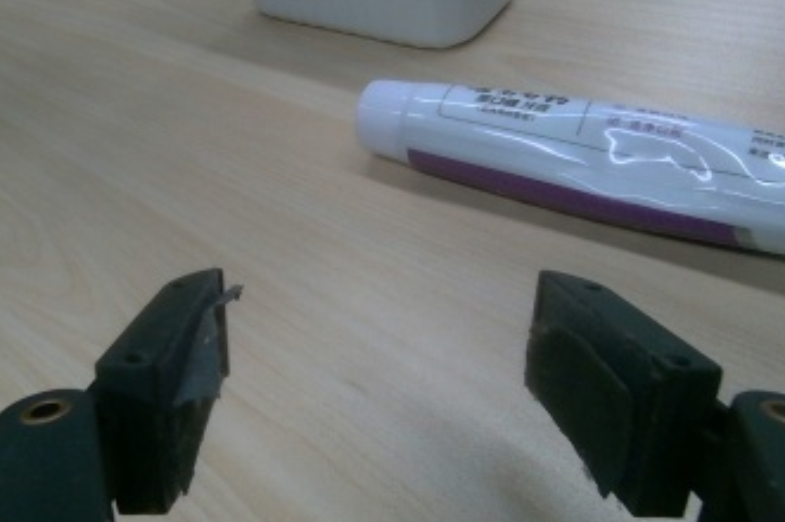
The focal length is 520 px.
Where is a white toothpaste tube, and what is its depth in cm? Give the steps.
Location: (662, 172)
Edge pixels: (589, 216), (611, 105)
Apparent size = sqrt((611 - 589)^2 + (216 - 105)^2) = 113 px
Actual size: about 3.4 cm
Distance = focal length * actual size / apparent size = 520 * 3.4 / 113 = 15.6 cm
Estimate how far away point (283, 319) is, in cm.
17.2
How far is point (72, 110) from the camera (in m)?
0.284
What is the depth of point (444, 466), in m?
0.134
